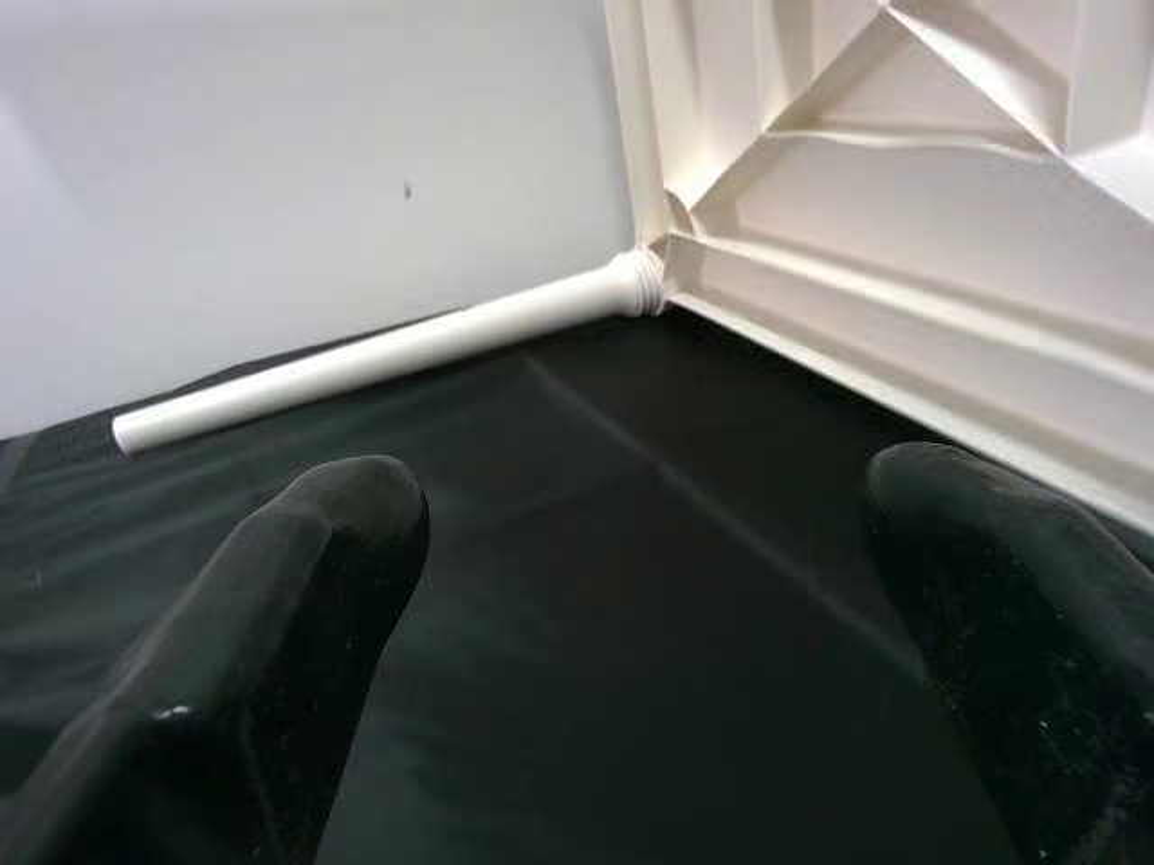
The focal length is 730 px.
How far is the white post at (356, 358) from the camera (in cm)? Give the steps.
Real size ≈ 39.5 cm
Opposite edges: (112, 425), (661, 276)
Apparent size = √((661 − 112)² + (425 − 276)²) = 569 px
Distance = focal length × real size / apparent size = 730 × 39.5 / 569 = 50.7 cm
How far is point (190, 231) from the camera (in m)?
0.514
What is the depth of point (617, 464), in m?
0.387
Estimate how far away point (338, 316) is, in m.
0.581
